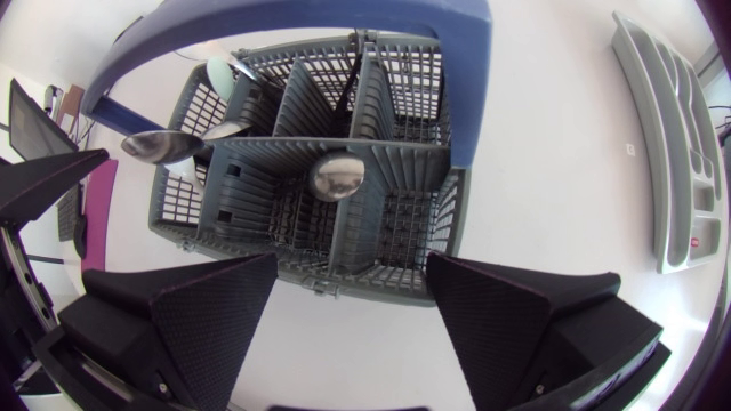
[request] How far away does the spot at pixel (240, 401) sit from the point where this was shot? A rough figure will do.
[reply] 7 inches
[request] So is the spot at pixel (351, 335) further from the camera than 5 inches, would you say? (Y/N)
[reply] Y
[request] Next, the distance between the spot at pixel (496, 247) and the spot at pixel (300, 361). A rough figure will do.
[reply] 11 inches
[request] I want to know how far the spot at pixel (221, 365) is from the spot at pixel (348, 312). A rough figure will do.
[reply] 12 inches
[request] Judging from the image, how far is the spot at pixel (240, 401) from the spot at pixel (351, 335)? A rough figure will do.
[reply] 6 inches
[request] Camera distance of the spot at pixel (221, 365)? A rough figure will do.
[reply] 2 inches
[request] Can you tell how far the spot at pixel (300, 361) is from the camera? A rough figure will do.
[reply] 10 inches
